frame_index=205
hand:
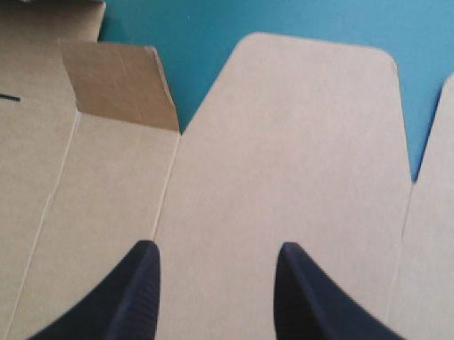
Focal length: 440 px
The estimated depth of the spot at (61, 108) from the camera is 15.5 inches.
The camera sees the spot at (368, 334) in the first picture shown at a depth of 3.1 inches.
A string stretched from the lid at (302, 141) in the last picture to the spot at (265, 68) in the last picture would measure 2.7 inches.
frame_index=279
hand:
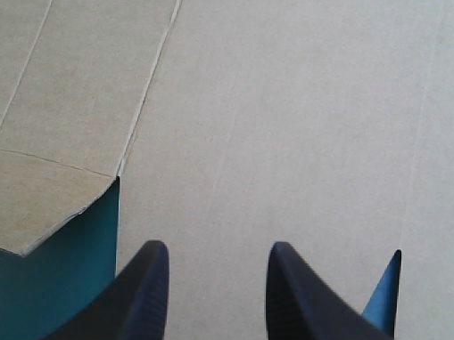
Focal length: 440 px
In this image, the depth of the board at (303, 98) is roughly 11.8 inches.
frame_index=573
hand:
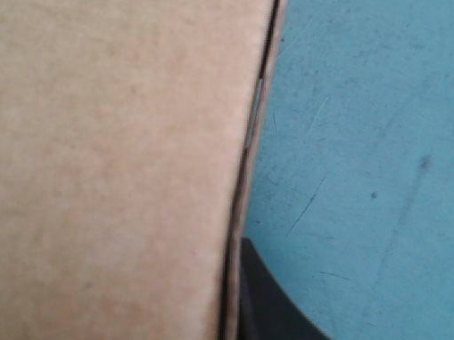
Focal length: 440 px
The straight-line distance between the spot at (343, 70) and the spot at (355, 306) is 5.8 inches.
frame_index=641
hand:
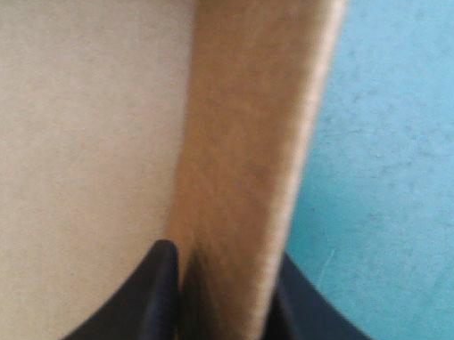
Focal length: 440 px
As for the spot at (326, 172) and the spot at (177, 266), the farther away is the spot at (326, 172).
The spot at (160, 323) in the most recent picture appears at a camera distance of 3.5 inches.
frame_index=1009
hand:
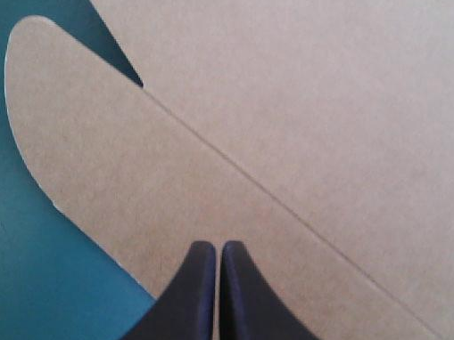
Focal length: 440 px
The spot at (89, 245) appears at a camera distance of 11.0 inches.
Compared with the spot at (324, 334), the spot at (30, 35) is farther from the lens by 2.2 inches.
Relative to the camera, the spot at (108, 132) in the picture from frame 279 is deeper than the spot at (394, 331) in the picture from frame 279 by 1.7 inches.
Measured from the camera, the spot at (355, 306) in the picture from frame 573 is 10.7 inches away.
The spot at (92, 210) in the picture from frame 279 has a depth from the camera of 11.6 inches.
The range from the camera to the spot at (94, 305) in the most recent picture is 10.7 inches.
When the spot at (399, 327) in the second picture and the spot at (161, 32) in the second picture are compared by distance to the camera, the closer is the spot at (399, 327) in the second picture.
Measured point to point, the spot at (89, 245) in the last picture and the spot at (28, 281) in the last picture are 1.7 inches apart.
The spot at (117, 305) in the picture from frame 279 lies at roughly 3.3 inches from the camera.
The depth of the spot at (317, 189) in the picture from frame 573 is 11.0 inches.
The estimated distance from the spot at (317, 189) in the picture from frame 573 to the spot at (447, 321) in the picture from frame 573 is 4.2 inches.
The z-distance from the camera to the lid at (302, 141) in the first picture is 13.7 inches.
